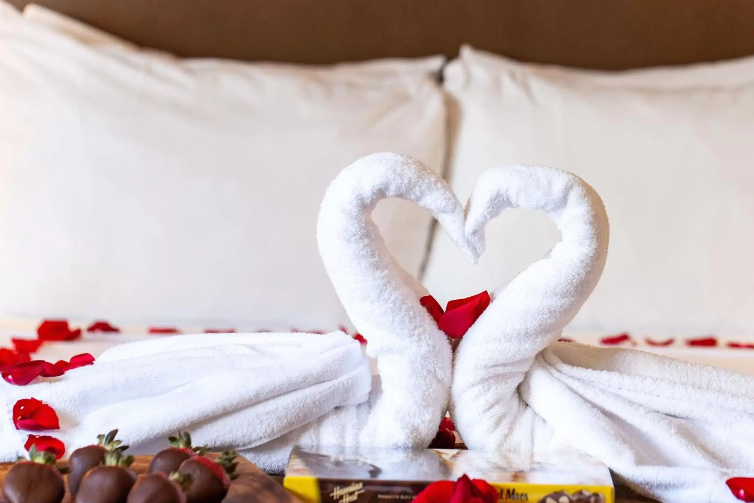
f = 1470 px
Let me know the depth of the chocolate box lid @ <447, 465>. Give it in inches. 46.9 inches.
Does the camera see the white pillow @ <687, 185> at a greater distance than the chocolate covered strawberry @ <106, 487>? Yes.
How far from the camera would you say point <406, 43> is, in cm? 233.7 centimetres.
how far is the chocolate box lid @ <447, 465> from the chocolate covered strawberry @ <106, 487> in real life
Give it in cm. 27.4 centimetres.
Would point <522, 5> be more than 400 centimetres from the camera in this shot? No.
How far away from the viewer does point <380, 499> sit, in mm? 1153 millimetres.
